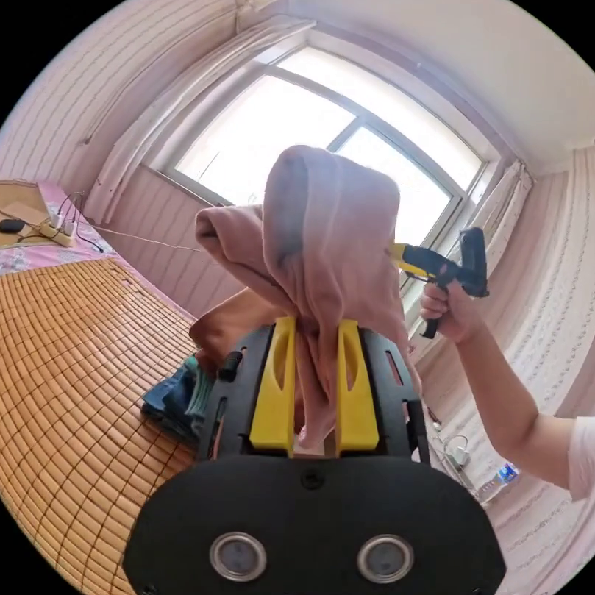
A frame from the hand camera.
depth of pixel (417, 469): 0.04 m.
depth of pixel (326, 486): 0.04 m.
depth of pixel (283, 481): 0.04 m.
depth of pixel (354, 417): 0.06 m.
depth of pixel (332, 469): 0.04 m.
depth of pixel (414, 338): 1.10 m.
